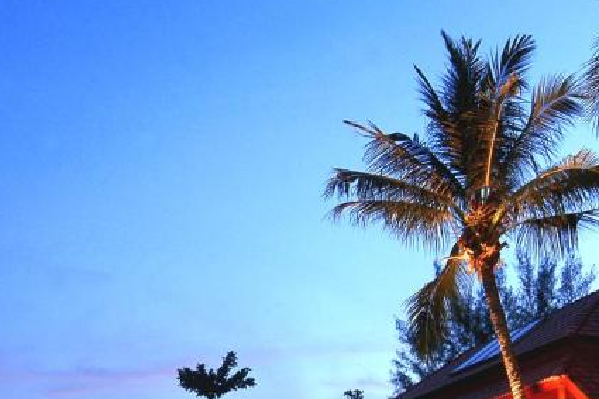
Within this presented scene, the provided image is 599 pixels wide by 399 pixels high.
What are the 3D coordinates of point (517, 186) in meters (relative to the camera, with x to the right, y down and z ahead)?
(4.26, -0.22, 21.86)

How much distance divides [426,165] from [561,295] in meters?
29.1

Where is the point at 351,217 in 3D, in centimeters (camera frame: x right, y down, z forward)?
(105, 39, 2249)

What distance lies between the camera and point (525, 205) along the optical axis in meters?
21.5

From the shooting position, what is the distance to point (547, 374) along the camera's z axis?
22.3 metres

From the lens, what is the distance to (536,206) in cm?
2152

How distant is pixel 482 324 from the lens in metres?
49.4

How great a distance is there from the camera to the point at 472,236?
854 inches

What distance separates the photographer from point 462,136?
21859 millimetres

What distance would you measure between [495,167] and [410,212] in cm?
185

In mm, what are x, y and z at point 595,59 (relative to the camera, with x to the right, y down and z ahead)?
(4660, -2173, 17916)

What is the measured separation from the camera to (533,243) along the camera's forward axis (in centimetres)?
2201

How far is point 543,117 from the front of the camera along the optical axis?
21578mm

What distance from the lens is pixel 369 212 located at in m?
22.4
